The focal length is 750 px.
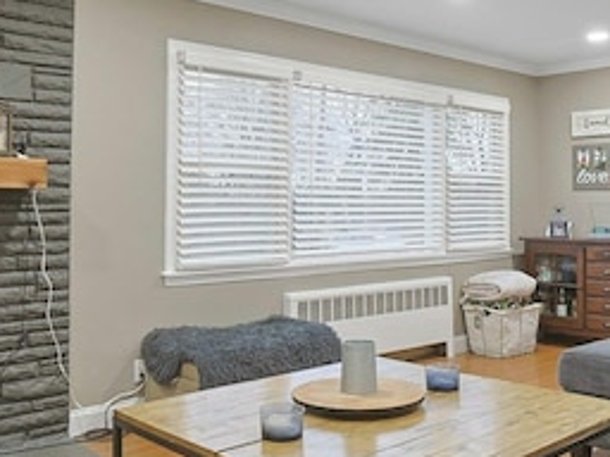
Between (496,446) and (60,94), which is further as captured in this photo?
(60,94)

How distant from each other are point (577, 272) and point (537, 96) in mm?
1783

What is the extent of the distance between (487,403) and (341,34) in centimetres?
340

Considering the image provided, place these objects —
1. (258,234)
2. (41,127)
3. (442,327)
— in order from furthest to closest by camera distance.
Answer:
1. (442,327)
2. (258,234)
3. (41,127)

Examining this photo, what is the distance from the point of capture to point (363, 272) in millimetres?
5409

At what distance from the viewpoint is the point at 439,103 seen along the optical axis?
6.01m

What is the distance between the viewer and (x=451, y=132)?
614cm

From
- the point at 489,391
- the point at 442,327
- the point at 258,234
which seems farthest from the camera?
the point at 442,327

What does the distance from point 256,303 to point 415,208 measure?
5.66 ft

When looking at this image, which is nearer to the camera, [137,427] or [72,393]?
[137,427]

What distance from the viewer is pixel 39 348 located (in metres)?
3.84

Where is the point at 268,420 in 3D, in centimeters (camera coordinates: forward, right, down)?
(219, -11, 57)

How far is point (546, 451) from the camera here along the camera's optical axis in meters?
2.06

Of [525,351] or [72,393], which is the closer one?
[72,393]

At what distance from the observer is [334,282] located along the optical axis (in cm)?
521

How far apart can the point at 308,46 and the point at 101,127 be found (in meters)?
1.66

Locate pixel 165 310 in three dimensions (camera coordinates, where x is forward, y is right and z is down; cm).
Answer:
(432, -79, 48)

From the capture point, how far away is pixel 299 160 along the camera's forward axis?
5.01m

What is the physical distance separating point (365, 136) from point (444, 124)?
0.93 m

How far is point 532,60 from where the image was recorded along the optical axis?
668cm

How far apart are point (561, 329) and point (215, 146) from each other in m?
3.63

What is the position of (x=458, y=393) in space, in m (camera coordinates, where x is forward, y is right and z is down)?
(2.67, 0.56, 0.60)

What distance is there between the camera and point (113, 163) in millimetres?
4122
